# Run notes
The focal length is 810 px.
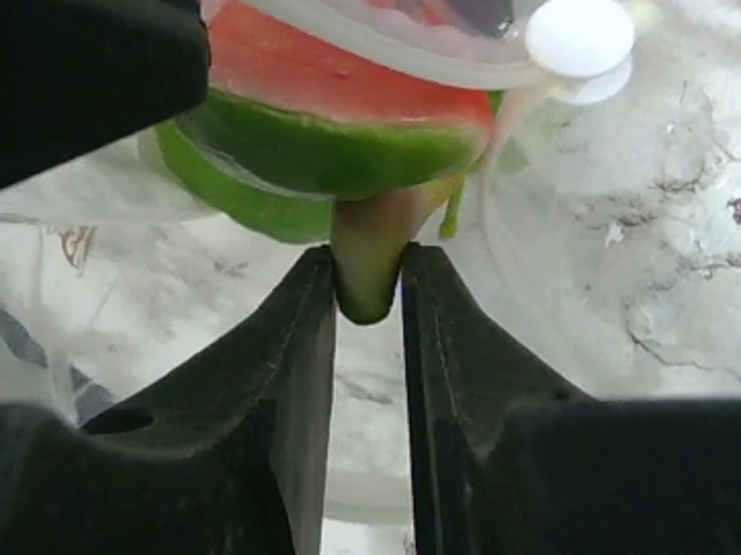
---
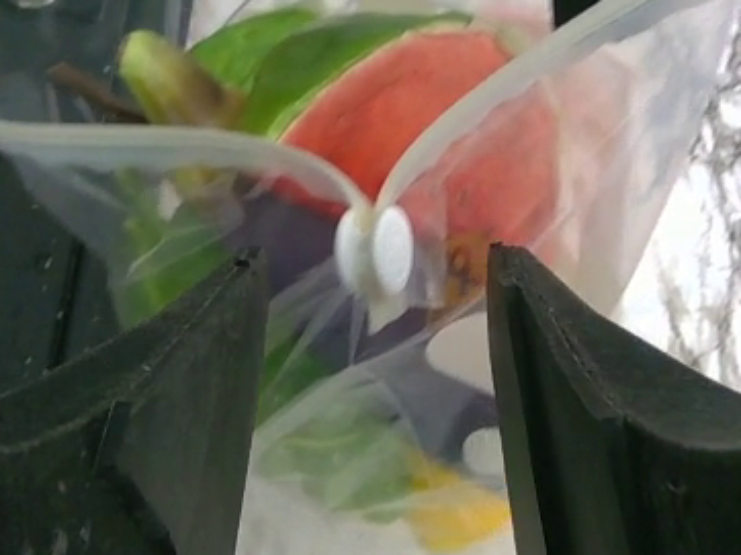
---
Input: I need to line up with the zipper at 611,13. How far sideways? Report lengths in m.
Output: right by 0.039 meters
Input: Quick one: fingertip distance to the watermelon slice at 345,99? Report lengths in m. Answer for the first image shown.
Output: 0.036 meters
